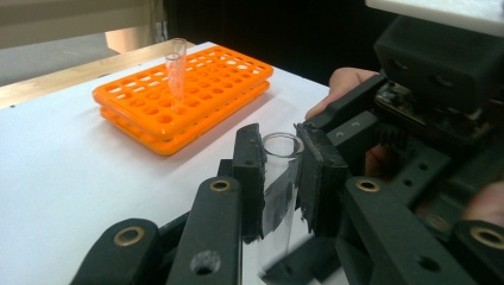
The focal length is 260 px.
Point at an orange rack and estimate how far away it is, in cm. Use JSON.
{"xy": [226, 76], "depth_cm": 38.8}
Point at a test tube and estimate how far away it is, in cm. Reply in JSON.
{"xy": [172, 76], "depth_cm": 25.9}
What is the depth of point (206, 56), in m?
0.42
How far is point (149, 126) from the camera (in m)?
0.27
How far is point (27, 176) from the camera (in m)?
0.26
